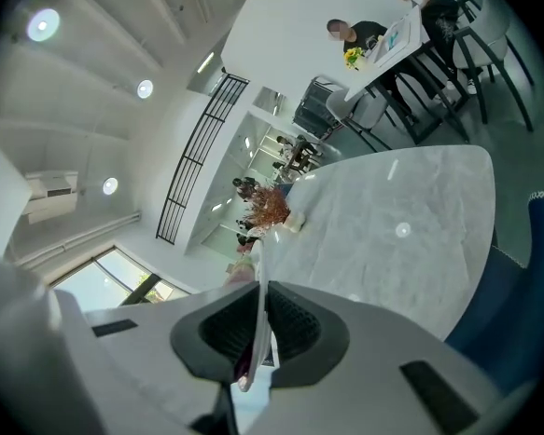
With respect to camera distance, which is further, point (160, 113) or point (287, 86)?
point (160, 113)

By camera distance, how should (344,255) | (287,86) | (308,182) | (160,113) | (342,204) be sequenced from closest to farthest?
(344,255)
(342,204)
(308,182)
(287,86)
(160,113)

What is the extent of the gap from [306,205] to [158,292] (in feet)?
15.356

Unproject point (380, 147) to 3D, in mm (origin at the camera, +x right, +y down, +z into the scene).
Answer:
(1268, -809, 1321)

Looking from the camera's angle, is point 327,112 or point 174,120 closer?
point 327,112

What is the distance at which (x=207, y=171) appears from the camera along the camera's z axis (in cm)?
389.3

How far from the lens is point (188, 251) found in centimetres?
469.5

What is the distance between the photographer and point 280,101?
5.751 m

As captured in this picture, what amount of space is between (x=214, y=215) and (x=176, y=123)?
12.772 ft

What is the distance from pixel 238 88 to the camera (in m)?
3.478

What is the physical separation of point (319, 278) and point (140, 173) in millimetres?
6047

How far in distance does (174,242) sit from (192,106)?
4.662 metres

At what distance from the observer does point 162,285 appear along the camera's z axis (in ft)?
10.945

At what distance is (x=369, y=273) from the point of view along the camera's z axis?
0.752 ft

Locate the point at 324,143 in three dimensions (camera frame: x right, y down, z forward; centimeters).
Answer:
(139.9, -195.4, 339.1)

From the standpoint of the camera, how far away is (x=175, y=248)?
4.417m

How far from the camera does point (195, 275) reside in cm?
404.3

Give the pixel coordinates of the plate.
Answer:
(260, 259)

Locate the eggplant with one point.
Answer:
[244,362]
